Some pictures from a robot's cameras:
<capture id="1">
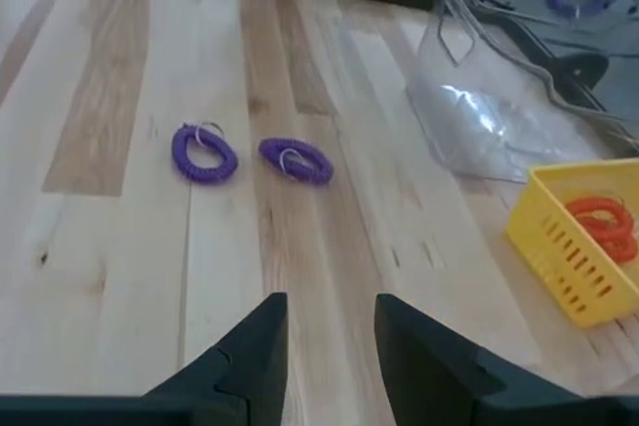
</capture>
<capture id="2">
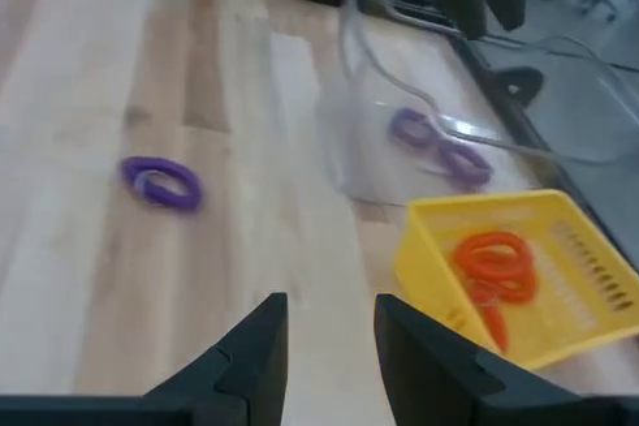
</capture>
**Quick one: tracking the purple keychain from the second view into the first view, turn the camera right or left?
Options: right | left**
right

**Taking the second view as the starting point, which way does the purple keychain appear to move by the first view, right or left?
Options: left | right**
right

